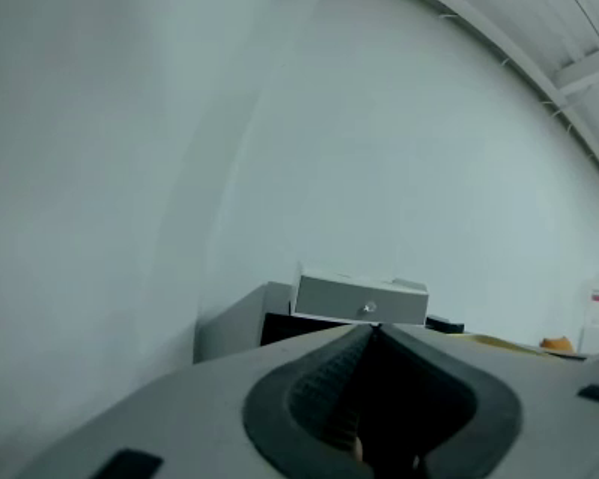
Q: What's the camera's distance to the spot at (x=417, y=321)? Answer in centimetres.
A: 37.0cm.
Q: Say the depth of the spot at (x=452, y=38). Answer in centimetres.
A: 84.2cm.
Q: camera to the spot at (x=514, y=116) distance pls
Answer in centimetres.
A: 89.2cm.
